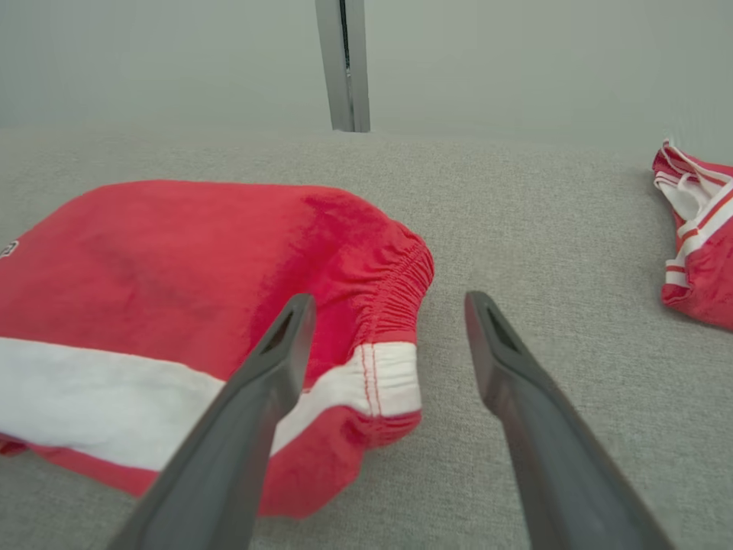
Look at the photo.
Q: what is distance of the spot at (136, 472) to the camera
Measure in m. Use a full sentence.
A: The spot at (136, 472) lies at roughly 0.133 m from the camera.
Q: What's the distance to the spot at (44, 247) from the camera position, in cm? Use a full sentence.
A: The distance between the lens and the spot at (44, 247) is 16.6 cm.
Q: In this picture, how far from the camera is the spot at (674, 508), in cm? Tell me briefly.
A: The depth of the spot at (674, 508) is 14.3 cm.
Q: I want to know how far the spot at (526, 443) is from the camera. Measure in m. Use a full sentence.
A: From where the picture was taken, the spot at (526, 443) is about 0.068 m away.
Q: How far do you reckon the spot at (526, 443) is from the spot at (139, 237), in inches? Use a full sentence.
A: The segment joining the spot at (526, 443) and the spot at (139, 237) has a length of 6.1 in.
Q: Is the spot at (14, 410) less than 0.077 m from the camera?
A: No
